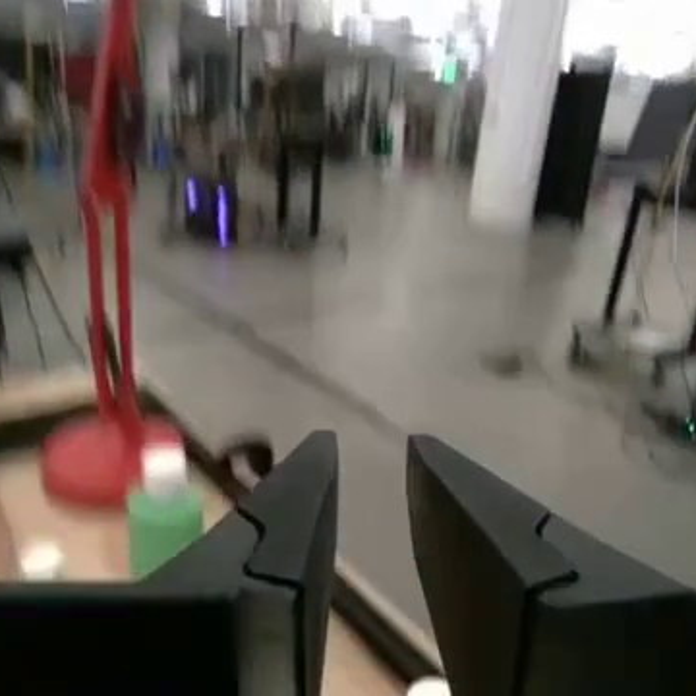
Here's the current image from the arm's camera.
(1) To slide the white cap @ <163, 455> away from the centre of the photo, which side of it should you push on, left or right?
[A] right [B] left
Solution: A
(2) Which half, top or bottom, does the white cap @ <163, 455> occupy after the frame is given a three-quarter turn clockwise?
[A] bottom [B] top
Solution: A
